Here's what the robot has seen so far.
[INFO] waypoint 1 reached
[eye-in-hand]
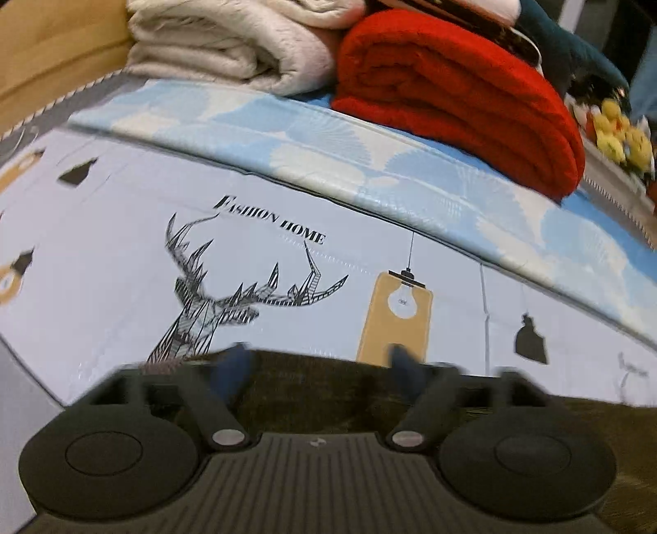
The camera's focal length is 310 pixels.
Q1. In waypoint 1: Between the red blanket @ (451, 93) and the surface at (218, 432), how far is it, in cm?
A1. 58.6

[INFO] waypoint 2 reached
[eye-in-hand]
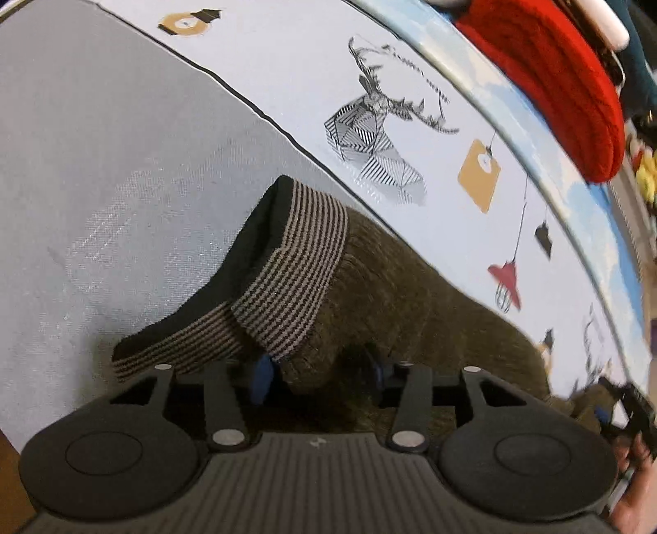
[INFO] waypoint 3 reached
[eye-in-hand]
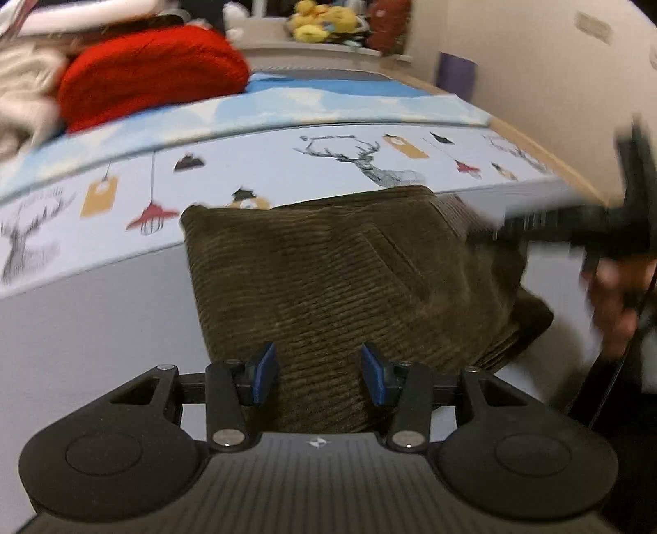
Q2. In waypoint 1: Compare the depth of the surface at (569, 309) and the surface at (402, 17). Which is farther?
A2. surface at (402, 17)

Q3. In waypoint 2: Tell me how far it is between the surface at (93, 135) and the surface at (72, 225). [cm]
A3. 8.3

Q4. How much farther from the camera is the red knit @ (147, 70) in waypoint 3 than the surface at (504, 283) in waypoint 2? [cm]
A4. 24.6

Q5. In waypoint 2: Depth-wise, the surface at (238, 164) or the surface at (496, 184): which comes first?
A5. surface at (238, 164)

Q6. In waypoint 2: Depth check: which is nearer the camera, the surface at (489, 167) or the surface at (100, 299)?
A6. surface at (100, 299)

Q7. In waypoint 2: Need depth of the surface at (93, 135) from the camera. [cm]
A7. 18.1

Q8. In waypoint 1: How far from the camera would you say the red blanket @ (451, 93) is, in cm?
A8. 44.5

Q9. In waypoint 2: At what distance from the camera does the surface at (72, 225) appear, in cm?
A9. 16.6

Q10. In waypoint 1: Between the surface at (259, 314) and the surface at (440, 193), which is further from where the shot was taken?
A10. surface at (440, 193)

